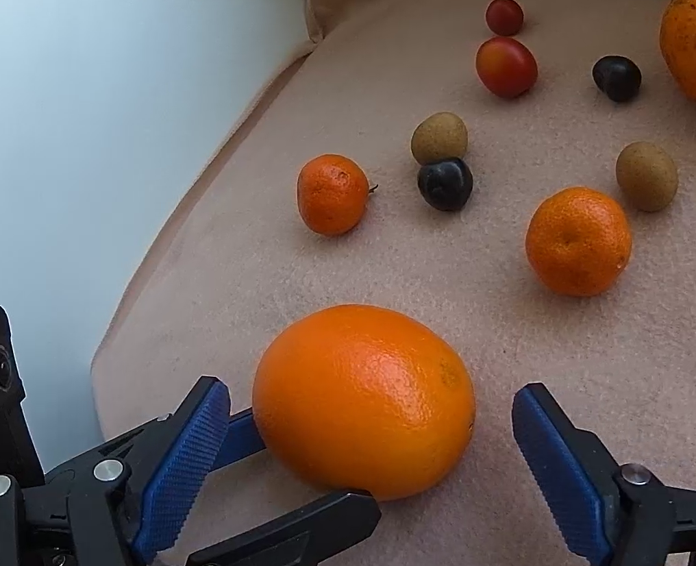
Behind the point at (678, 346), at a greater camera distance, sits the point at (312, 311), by 9.6 centimetres.
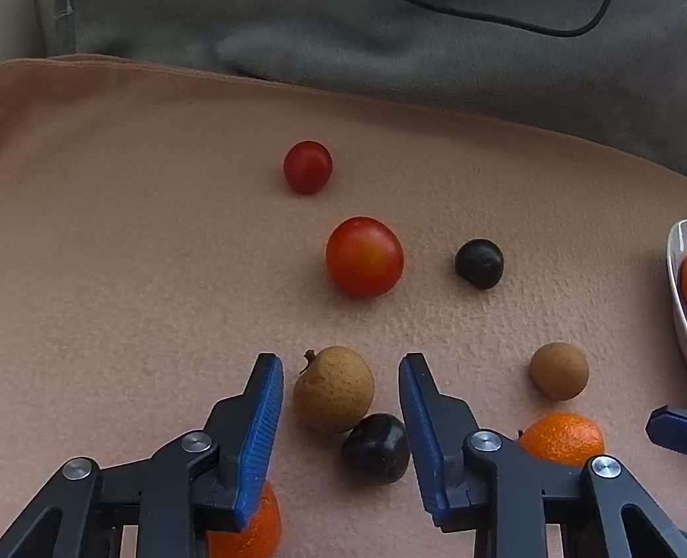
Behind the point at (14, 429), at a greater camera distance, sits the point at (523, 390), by 5.4 centimetres.
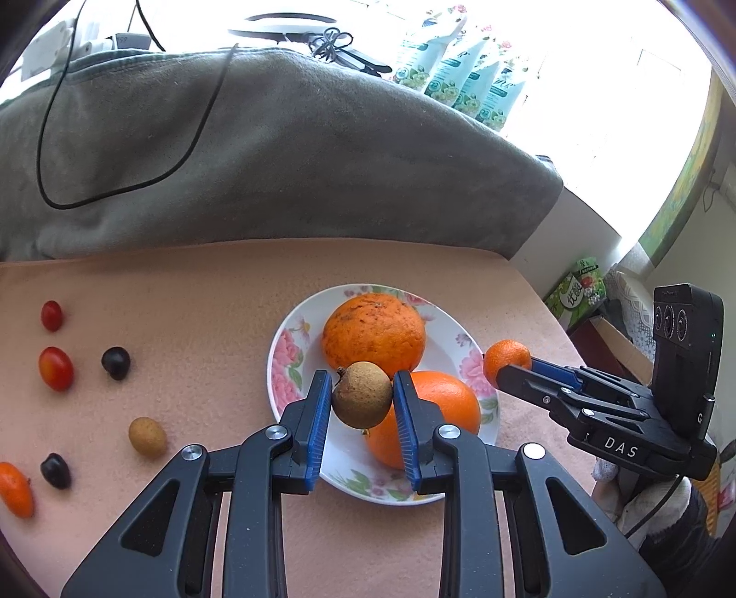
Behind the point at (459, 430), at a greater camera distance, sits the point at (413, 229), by 26.6 centimetres.
